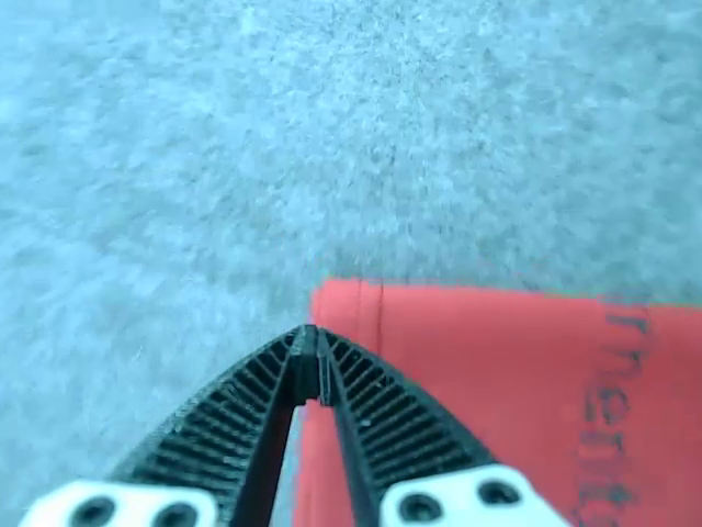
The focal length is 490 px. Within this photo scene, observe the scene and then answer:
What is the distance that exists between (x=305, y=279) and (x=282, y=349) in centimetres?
4.2

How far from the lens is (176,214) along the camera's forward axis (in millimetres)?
162

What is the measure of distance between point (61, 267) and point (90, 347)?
0.03 meters

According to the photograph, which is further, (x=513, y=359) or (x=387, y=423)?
(x=513, y=359)

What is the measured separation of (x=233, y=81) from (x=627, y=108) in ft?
0.40

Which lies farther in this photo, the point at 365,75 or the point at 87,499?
the point at 365,75

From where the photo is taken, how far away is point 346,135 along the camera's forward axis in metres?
0.16

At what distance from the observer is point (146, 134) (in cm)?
16.4

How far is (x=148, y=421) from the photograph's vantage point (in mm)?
163

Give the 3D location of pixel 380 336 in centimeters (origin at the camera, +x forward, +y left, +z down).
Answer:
(14.6, -0.9, 2.1)

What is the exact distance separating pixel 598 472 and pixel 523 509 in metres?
0.09

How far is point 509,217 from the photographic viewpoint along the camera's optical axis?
0.497 feet

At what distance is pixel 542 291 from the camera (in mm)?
150

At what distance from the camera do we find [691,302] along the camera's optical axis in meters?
0.14

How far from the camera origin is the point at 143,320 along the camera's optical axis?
16.3 centimetres

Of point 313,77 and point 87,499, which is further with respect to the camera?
point 313,77

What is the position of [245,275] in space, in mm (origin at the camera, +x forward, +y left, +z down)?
(160, 34, 4)

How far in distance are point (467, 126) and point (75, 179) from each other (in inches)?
5.09

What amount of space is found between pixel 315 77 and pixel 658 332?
12.6 cm

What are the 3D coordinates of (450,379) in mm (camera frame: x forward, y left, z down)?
(143, -29, 33)

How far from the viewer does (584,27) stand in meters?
0.15
